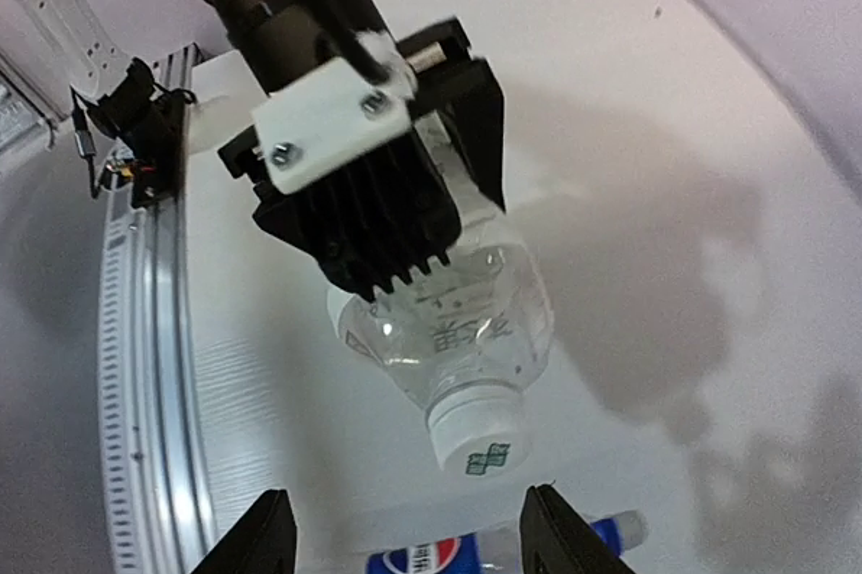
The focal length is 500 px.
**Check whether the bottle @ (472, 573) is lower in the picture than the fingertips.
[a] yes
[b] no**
a

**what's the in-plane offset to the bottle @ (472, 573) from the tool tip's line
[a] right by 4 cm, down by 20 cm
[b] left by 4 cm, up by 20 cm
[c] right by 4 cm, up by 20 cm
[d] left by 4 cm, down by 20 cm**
a

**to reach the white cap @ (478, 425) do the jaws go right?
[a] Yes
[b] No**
a

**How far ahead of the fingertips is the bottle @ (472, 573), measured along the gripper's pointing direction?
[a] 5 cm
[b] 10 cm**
b

